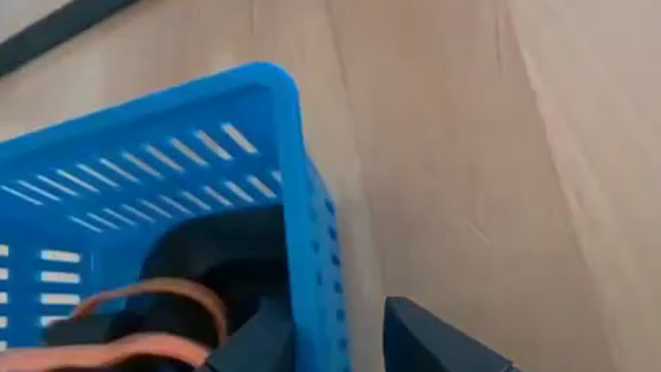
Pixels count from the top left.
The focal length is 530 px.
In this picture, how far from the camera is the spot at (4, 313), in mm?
About 134mm from the camera.
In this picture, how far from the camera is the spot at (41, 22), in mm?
About 225mm from the camera.
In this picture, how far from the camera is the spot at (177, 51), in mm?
About 193mm from the camera.
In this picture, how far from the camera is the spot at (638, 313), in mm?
About 121mm from the camera.
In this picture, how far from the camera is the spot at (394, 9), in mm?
About 162mm from the camera.
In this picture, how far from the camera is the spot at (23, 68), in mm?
About 227mm from the camera.
